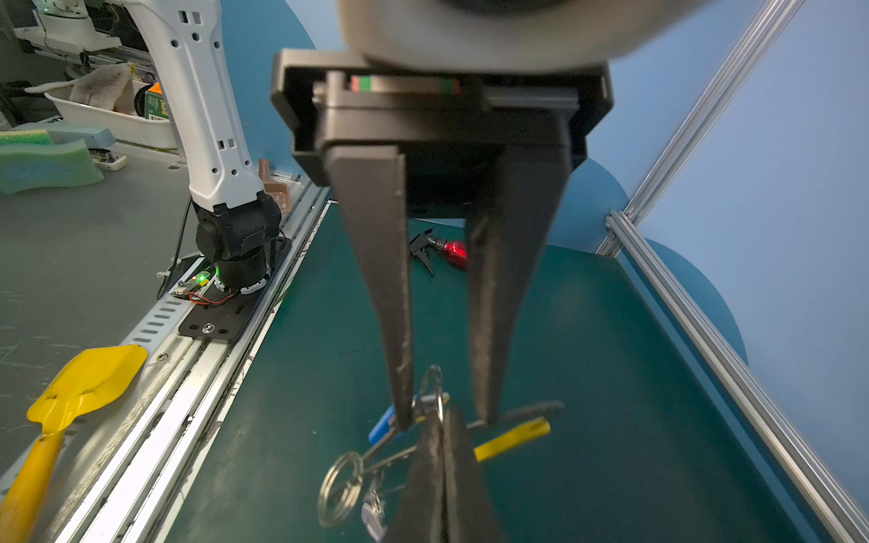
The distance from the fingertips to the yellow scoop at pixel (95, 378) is 17in.
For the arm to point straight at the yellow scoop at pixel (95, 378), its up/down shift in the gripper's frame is 6in down.
